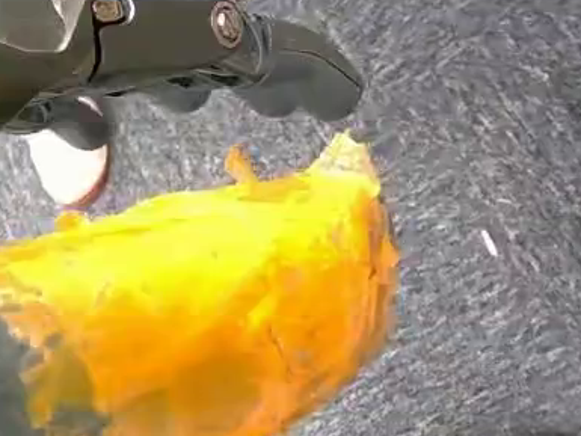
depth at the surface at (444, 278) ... 25.4 inches
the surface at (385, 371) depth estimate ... 25.5 inches
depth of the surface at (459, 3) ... 27.2 inches
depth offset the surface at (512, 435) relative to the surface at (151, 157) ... -6.9 inches
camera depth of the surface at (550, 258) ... 24.4 inches
